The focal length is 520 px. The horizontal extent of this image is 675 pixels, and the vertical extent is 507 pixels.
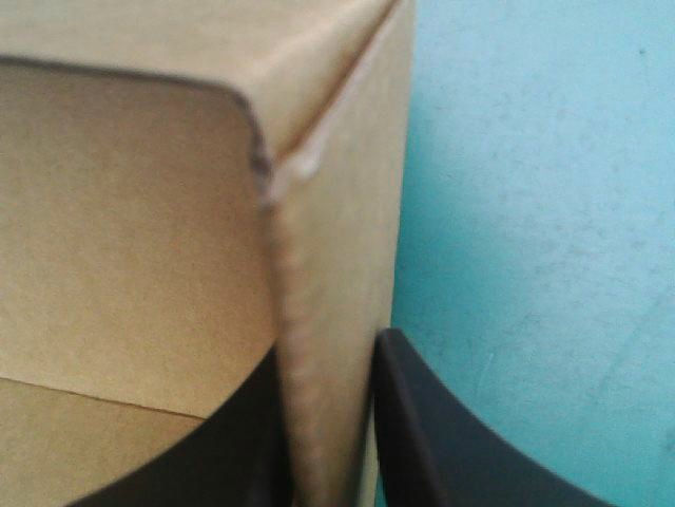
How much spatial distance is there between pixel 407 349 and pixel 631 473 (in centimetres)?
15.3

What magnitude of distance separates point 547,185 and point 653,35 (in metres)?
0.063

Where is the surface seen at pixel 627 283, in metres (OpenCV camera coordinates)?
(0.108, 0.020, 0.196)

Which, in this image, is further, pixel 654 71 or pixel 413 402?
pixel 654 71

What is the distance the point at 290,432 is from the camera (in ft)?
0.252

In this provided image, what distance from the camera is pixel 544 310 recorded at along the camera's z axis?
0.202 meters

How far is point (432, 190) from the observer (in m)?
0.205

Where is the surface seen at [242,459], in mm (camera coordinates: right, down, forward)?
(-12, 30, 69)

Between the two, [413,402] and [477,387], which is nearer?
[413,402]

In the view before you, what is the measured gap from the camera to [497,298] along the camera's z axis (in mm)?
204

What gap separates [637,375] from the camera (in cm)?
19.8

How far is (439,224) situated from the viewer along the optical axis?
0.206 metres

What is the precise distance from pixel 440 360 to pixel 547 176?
0.083m

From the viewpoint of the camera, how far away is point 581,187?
0.196 meters

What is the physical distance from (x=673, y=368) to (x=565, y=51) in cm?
12.4

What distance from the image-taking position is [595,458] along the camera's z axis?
203 mm
